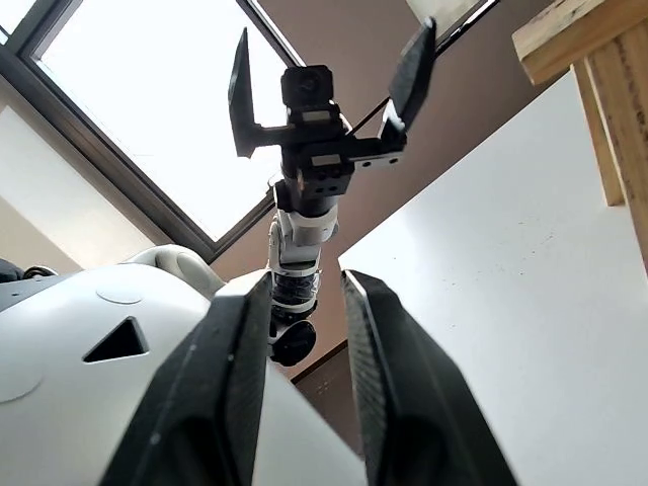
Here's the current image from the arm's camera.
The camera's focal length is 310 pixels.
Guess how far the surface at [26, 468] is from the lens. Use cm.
8.8
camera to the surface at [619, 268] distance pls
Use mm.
294
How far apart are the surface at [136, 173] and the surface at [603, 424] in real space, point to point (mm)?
1522
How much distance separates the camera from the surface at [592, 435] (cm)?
21.7
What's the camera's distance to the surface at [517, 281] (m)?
0.370
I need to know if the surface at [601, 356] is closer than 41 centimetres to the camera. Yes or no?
Yes
